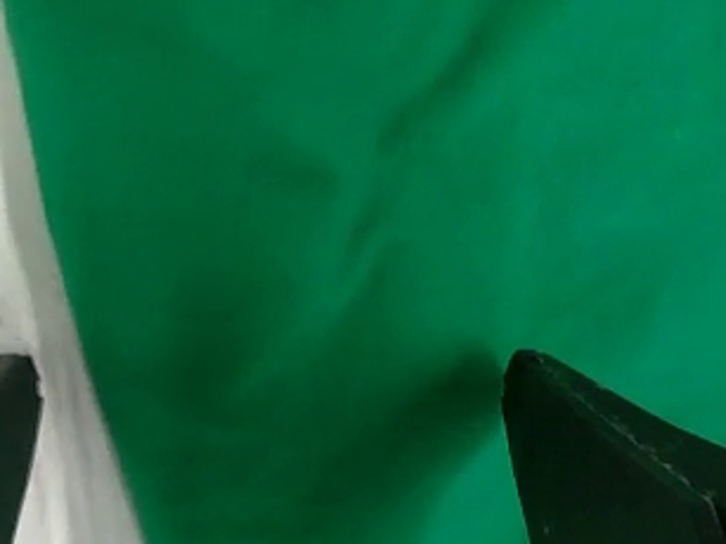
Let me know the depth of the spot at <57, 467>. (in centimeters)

16

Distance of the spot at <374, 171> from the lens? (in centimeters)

15

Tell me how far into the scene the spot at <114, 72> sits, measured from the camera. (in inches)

5

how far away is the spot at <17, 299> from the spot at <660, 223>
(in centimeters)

12

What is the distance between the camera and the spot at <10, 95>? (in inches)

5

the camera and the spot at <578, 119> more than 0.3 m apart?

nope

